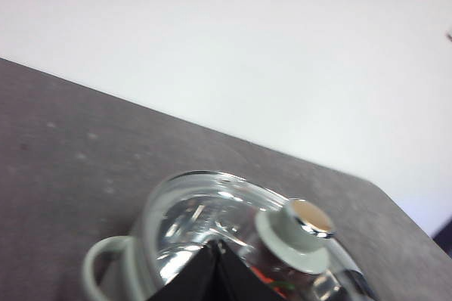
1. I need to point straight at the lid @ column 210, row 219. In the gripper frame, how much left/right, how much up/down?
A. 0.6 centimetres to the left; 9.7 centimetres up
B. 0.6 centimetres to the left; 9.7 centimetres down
B.
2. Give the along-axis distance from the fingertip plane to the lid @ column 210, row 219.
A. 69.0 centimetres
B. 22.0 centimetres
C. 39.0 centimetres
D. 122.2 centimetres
B.
